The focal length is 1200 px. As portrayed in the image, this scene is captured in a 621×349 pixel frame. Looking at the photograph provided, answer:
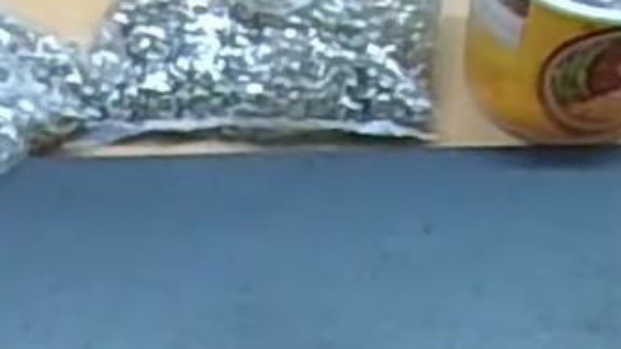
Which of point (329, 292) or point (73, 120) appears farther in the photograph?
point (73, 120)

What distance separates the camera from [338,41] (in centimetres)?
47.6

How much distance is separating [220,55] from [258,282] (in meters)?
0.103

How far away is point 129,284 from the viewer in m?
0.410

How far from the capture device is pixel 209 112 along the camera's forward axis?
46.5cm

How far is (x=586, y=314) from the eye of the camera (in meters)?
0.406

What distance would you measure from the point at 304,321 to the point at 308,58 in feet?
0.387

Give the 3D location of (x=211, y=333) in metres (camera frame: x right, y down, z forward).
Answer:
(-0.033, 0.053, 0.398)

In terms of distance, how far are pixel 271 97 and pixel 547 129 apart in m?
0.108

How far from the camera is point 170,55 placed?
0.470 meters

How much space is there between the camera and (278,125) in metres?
0.465

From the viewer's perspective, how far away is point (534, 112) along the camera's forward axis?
472 millimetres

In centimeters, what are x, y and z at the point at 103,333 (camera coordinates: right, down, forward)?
(-6.8, 5.2, 39.3)

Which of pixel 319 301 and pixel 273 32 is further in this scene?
pixel 273 32

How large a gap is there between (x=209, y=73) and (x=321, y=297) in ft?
0.356

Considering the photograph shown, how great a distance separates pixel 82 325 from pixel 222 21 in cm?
14.5

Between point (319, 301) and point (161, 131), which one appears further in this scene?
point (161, 131)

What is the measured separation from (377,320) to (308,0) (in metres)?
0.147

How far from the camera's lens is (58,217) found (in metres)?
0.427

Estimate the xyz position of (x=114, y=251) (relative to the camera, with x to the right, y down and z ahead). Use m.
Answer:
(-0.069, 0.027, 0.419)

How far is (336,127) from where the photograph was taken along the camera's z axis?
1.525ft
